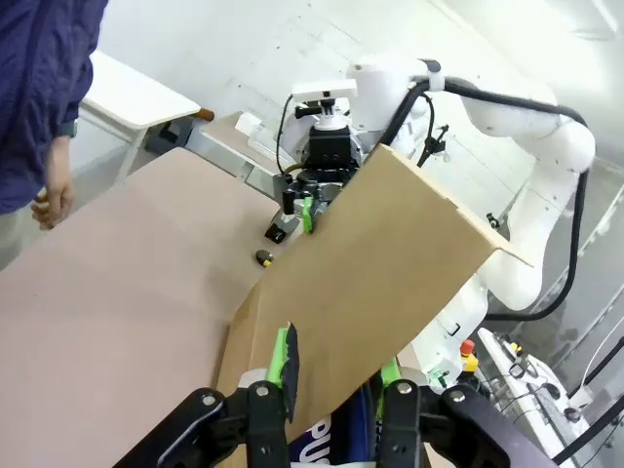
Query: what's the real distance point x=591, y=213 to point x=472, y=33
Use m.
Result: Roughly 1.92 m
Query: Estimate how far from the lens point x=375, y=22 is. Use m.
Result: Roughly 2.57 m
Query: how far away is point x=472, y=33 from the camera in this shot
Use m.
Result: Roughly 2.58 m
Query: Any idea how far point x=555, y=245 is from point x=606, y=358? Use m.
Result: Roughly 2.03 m
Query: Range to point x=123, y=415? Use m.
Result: Roughly 0.23 m
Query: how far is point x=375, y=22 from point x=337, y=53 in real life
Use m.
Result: Roughly 0.43 m
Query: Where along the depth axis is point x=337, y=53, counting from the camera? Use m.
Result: Roughly 2.67 m
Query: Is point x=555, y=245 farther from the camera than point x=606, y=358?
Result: Yes
